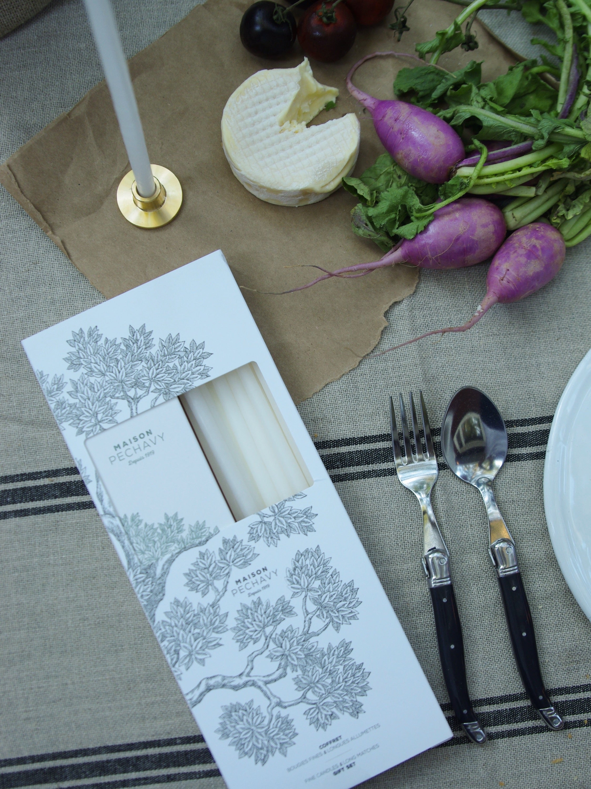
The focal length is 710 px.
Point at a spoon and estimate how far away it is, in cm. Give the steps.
Pixel: (479, 469)
Edges: (460, 389), (550, 727)
Size in pixels = sqrt((550 - 460)^2 + (727 - 389)^2) = 350 px
Physical size ≈ 21.8 cm
Distance = focal length * physical size / size in pixels = 710 * 21.8 / 350 = 44.2 cm
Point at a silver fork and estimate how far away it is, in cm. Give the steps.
Pixel: (435, 559)
Edges: (402, 396), (475, 742)
Size in pixels = sqrt((475 - 402)^2 + (742 - 396)^2) = 354 px
Physical size ≈ 21.2 cm
Distance = focal length * physical size / size in pixels = 710 * 21.2 / 354 = 42.5 cm
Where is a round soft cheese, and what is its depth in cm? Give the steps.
Pixel: (288, 137)
Edges: (245, 80), (329, 194)
Size in pixels = sqrt((329 - 245)^2 + (194 - 80)^2) = 142 px
Physical size ≈ 8.9 cm
Distance = focal length * physical size / size in pixels = 710 * 8.9 / 142 = 44.5 cm
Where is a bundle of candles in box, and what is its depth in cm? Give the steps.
Pixel: (245, 441)
Edges: (215, 379), (275, 502)
Size in pixels = sqrt((275 - 215)^2 + (502 - 379)^2) = 137 px
Physical size ≈ 8.1 cm
Distance = focal length * physical size / size in pixels = 710 * 8.1 / 137 = 42.0 cm
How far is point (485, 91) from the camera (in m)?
0.424
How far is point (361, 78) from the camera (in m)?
0.474
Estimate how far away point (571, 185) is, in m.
0.430
